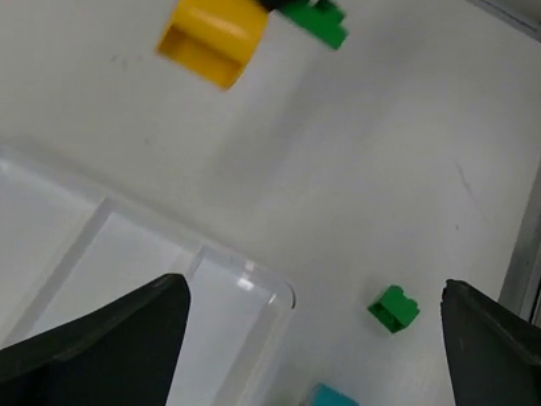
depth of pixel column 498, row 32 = 0.585 m
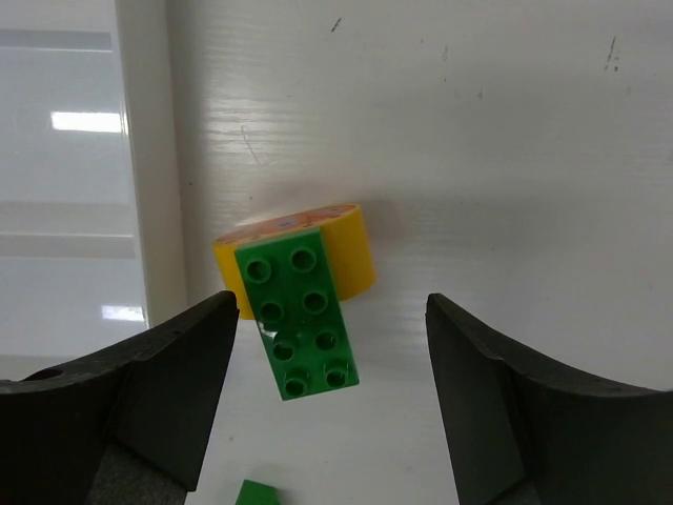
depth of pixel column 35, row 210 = 0.182 m
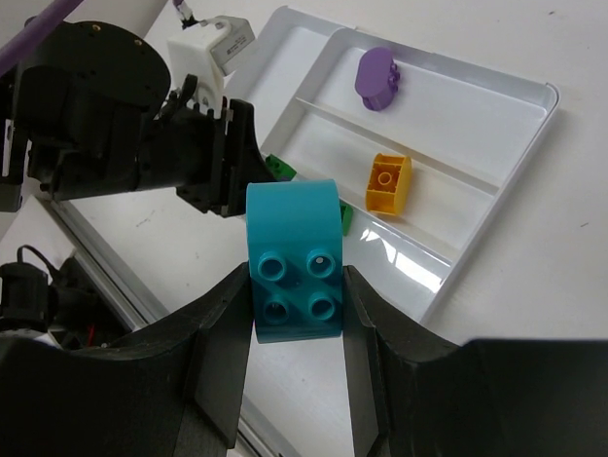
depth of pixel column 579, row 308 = 0.318 m
